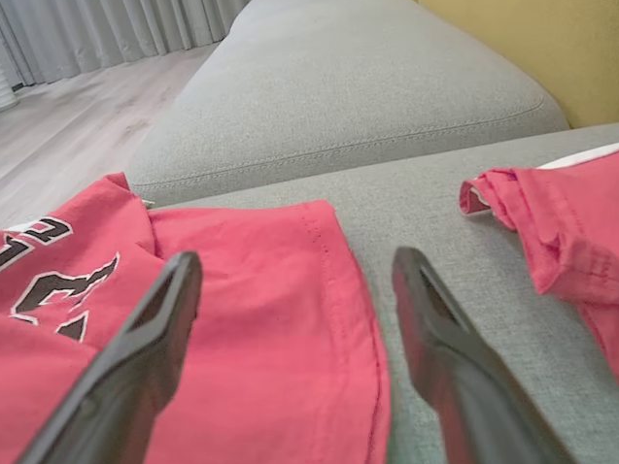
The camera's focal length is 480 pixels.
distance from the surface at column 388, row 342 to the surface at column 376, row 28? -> around 80 cm
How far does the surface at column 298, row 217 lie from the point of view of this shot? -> around 26 cm
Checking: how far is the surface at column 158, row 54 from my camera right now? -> around 341 cm
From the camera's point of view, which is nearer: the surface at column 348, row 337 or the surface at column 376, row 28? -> the surface at column 348, row 337
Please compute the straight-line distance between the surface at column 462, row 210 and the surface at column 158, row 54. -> around 356 cm
